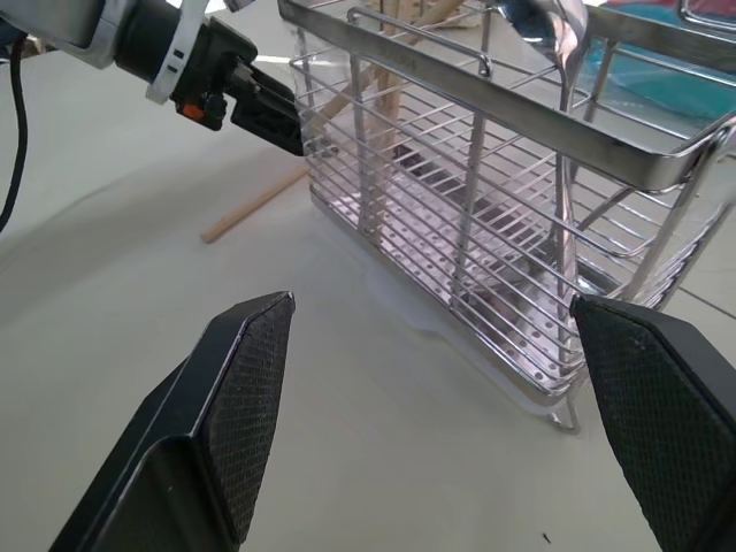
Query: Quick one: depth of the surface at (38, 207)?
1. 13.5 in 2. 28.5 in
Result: 1. 13.5 in
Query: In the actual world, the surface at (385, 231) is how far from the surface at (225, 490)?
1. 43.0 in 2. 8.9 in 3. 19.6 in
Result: 2. 8.9 in
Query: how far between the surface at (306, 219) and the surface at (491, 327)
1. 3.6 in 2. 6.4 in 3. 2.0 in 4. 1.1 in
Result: 2. 6.4 in
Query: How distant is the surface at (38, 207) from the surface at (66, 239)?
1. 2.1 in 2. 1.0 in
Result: 1. 2.1 in
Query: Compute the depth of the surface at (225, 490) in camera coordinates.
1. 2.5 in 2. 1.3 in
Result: 1. 2.5 in
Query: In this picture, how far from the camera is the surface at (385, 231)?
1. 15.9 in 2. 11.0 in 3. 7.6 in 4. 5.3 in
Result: 2. 11.0 in
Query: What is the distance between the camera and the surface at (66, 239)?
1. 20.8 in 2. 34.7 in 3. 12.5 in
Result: 3. 12.5 in
